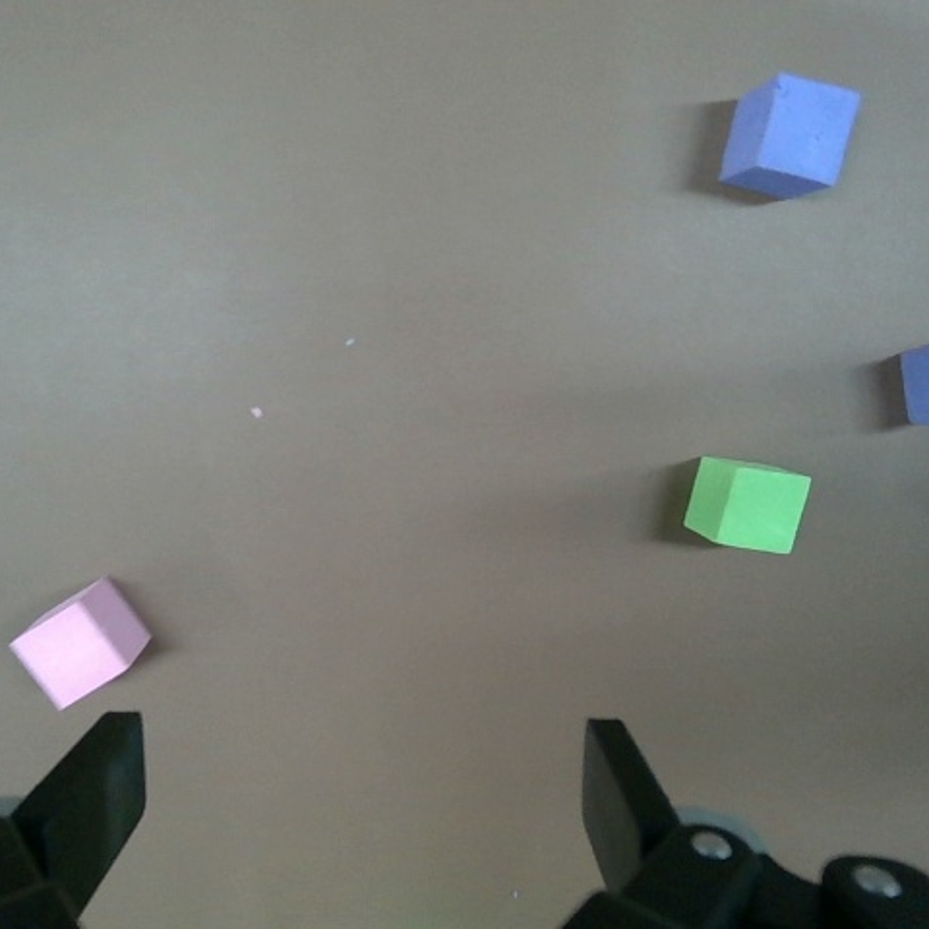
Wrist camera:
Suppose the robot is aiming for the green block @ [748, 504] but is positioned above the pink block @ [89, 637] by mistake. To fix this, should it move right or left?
Right
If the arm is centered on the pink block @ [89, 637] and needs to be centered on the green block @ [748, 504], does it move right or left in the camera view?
Right
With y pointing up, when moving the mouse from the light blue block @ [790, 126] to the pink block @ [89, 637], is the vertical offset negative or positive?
Negative
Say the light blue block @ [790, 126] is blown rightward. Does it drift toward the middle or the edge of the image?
The edge
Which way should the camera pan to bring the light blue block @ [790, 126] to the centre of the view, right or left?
Right
